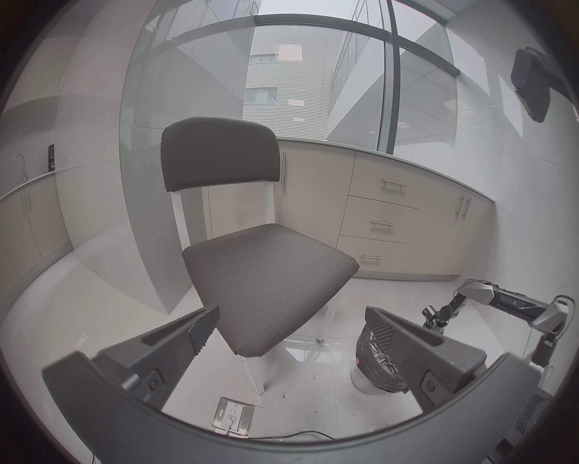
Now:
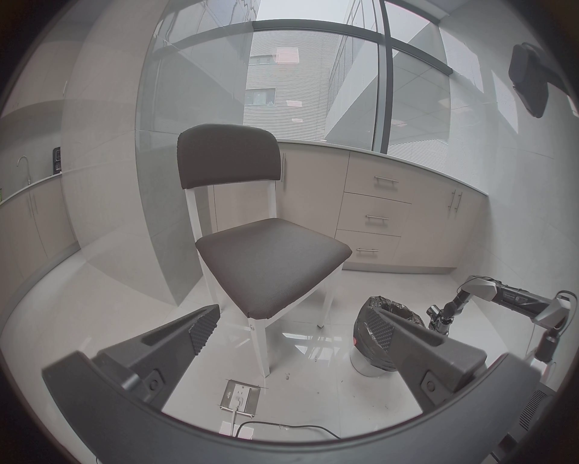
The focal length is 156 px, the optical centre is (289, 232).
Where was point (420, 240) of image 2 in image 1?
[425, 247]
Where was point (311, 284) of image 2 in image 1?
[313, 309]
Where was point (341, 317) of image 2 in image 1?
[342, 330]
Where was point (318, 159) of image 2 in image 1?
[321, 159]
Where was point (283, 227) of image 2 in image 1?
[281, 236]
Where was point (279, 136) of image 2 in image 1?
[280, 134]
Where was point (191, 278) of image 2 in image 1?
[182, 286]
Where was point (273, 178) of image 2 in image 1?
[271, 179]
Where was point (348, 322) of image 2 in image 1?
[349, 336]
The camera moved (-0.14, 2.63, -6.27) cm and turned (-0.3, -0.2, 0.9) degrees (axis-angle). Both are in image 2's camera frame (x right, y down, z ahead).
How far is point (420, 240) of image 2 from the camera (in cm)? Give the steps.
In image 1: (425, 247)
Lens distortion: too large to triangulate
Estimated depth ≈ 87.9 cm
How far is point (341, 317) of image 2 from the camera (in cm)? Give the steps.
In image 1: (342, 330)
Lens distortion: too large to triangulate
Estimated depth ≈ 72.1 cm
